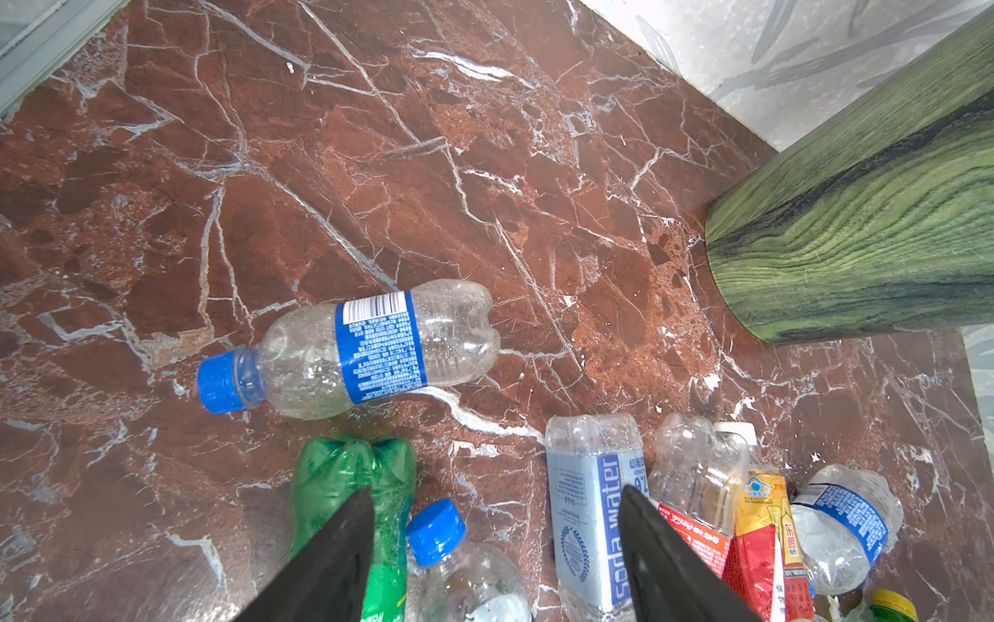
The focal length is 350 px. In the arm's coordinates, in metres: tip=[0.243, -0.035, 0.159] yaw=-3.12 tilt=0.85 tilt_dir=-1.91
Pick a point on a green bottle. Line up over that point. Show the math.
Green bottle: at (345, 473)
Spot straight below the gripper: (417, 471)
Offset right in the image ≈ -0.036 m
Offset up in the image ≈ 0.002 m
Image right, in the arm's axes = (cos(yaw), sin(yaw)) = (cos(-3.12), sin(-3.12)) = (-1.000, -0.022)
Image up, in the arm's axes = (-sin(yaw), cos(yaw)) = (0.022, -1.000)
Move = offset right × image right + offset up × image up = -0.036 × (-1.000, -0.022) + 0.002 × (0.022, -1.000) = (0.036, -0.001) m
New position = tip + move = (0.243, -0.035) + (0.036, -0.001) = (0.279, -0.036) m
Distance to move = √(0.036² + (-0.001)²) = 0.036 m
Lined up to begin with (within 0.02 m)? 0.036 ≥ 0.02, so no
